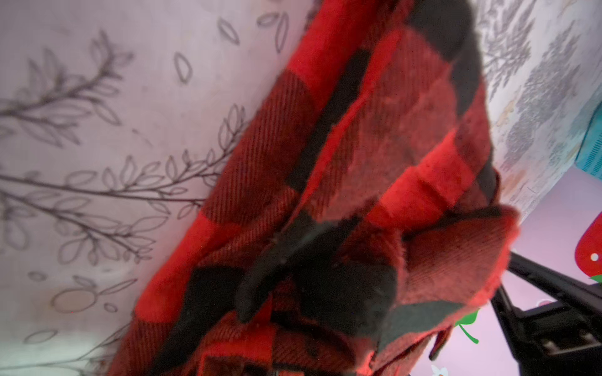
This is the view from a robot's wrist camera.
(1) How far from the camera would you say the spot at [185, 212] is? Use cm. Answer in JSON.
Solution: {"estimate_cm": 6.3}
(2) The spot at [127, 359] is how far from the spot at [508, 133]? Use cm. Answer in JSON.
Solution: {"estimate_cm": 26.7}
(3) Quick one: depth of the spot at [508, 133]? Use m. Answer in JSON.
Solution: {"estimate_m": 0.168}
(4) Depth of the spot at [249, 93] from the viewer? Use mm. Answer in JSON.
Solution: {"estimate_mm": 55}
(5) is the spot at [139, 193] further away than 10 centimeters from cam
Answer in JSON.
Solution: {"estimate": false}
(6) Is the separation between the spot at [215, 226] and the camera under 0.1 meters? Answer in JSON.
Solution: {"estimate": true}
